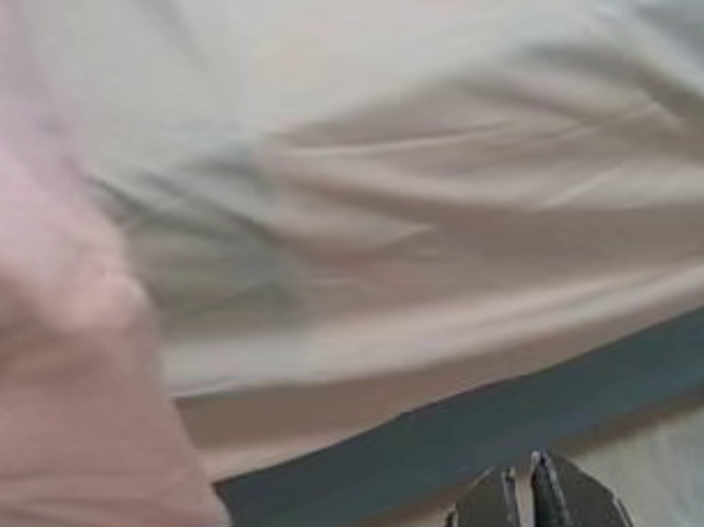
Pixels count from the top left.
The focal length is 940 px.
From the lens, point [178, 111] is about thirty-eight centimetres away.
The direct distance between point [81, 65] and point [590, 300] works out to twenty-six centimetres.
In camera coordinates, point [81, 65] has a depth of forty centimetres.
The depth of point [672, 116] is forty-one centimetres.
Point [113, 35] appears at a camera distance of forty-two centimetres.
